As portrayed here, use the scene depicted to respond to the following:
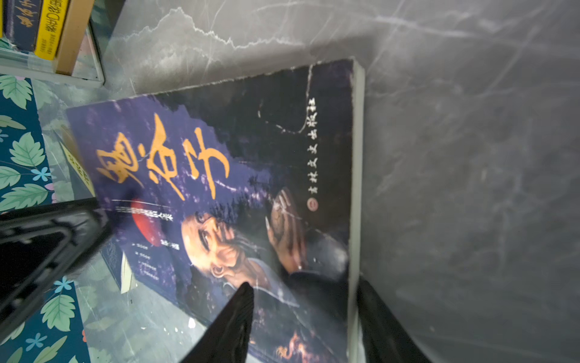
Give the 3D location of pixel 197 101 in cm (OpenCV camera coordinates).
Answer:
(-5.1, -3.3, 9.9)

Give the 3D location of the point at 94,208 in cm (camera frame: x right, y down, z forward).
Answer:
(-18.1, 2.7, 17.7)

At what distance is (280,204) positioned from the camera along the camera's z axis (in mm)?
87

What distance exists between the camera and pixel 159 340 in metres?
0.22

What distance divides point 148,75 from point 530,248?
241 mm

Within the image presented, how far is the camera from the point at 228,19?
0.375ft

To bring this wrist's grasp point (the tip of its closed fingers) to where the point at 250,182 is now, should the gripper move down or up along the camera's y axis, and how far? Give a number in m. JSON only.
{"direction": "up", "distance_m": 0.047}

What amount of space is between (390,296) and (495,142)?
0.219 feet

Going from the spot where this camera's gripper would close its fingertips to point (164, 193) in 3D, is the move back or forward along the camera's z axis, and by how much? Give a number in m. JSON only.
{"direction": "forward", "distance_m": 0.034}

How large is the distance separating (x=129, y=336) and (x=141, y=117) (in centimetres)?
30.3

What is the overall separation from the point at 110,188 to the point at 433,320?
220mm

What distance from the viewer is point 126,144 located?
0.13 m

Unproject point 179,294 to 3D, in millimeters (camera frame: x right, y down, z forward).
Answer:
(-91, 82, 150)

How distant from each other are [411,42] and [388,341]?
0.09 meters

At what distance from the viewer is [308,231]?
0.08 meters

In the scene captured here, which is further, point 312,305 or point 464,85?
point 312,305

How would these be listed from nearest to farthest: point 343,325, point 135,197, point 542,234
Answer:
point 542,234
point 343,325
point 135,197

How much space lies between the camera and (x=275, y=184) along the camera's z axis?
86 millimetres

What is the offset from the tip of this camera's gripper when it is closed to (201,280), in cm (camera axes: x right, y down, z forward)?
(-6.4, 1.3, 3.6)

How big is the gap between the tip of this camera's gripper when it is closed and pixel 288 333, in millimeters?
22

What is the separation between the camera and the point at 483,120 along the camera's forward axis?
0.215ft

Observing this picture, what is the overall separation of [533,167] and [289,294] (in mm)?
97

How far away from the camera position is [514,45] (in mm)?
60

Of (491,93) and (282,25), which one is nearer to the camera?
(491,93)

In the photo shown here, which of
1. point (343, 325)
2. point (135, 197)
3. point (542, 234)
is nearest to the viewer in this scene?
point (542, 234)

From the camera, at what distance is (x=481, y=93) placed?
6.5 cm

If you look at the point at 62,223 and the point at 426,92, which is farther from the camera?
the point at 62,223
